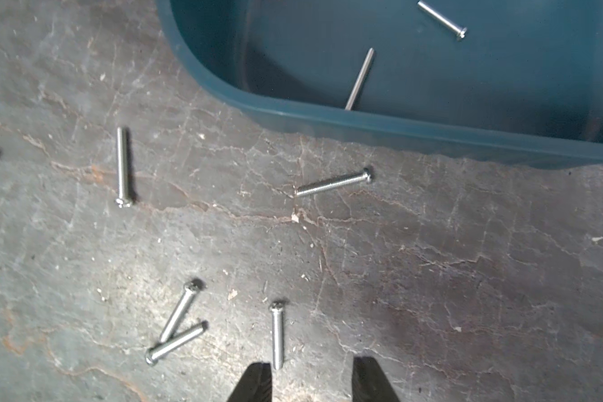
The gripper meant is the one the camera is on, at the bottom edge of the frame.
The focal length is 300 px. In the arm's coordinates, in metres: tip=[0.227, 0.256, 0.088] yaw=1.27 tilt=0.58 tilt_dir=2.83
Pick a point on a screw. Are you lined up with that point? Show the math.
Screw: pixel (437, 15)
Spot straight below the gripper: (314, 323)
Offset right in the image ~ 0.074 m
Offset up in the image ~ 0.171 m
Image right, in the arm's axes = (cos(yaw), sin(yaw)) = (cos(1.27), sin(1.27)) = (0.296, 0.955)
Image up, in the arm's axes = (-sin(yaw), cos(yaw)) = (-0.955, 0.296)
Move = offset right * image right + offset up * image up = 0.074 * (0.296, 0.955) + 0.171 * (-0.955, 0.296) = (-0.141, 0.121) m
Goal = tip + move = (0.227, 0.256) + (-0.141, 0.121) = (0.086, 0.377) m
Length of the move = sqrt((-0.141)**2 + 0.121**2) = 0.186 m
Lined up (within 0.02 m)? 0.186 >= 0.02, so no
